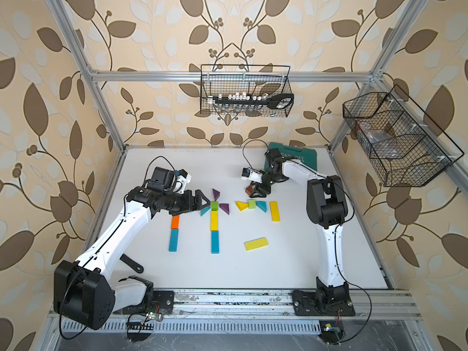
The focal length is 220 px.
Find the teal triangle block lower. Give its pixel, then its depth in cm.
(262, 205), 97.5 cm
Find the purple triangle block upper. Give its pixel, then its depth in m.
(224, 207), 0.981 m
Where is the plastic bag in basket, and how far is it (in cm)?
(381, 144), 71.2 cm
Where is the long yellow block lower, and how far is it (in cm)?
(257, 243), 88.6 cm
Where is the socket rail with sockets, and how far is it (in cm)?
(242, 101), 83.5 cm
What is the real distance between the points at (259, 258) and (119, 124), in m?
0.941
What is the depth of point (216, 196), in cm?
101.4
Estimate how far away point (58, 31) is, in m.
0.788
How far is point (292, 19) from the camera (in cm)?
78.6
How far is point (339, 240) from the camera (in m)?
0.630
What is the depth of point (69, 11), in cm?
77.7
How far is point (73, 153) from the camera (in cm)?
85.6
